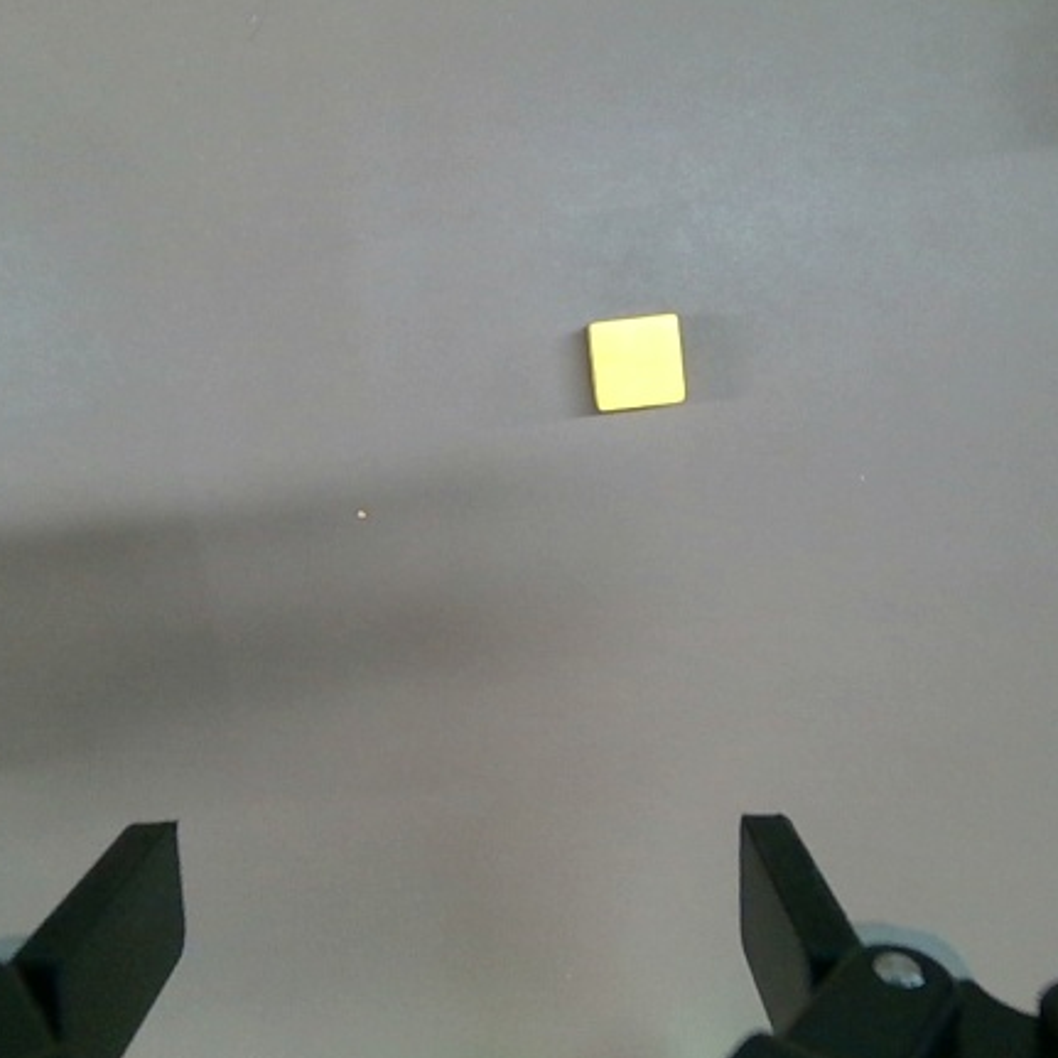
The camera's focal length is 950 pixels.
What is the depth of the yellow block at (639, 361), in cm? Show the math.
Real size ≈ 4.9 cm
Edge pixels: (593, 367), (681, 357)
Size in pixels = sqrt((681 - 593)^2 + (367 - 357)^2) = 89 px
Distance from the camera = focal length * real size / size in pixels = 950 * 4.9 / 89 = 52.3 cm
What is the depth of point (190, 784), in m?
0.636
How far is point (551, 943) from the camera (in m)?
0.646
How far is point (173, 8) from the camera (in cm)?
55.3
